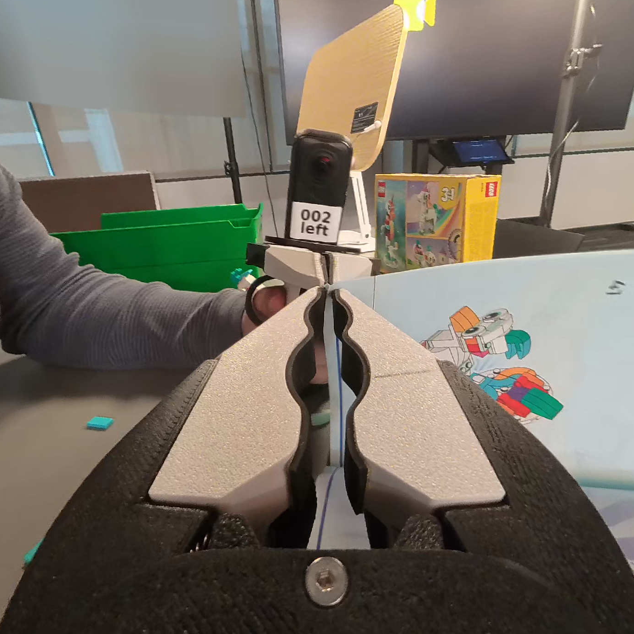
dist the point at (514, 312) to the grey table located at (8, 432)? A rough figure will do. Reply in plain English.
Looks like 34 centimetres.
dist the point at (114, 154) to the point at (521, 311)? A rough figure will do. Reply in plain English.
Looks like 328 centimetres.
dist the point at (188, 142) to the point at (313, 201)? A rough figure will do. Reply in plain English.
Looks like 297 centimetres.
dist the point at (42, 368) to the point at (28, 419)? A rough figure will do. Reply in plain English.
Looks like 9 centimetres.
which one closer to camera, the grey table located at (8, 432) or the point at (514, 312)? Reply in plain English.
Pretty sure it's the point at (514, 312).
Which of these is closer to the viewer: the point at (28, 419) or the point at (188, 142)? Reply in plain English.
The point at (28, 419) is nearer.
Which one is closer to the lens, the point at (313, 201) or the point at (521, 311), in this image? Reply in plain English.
The point at (521, 311) is the nearer one.
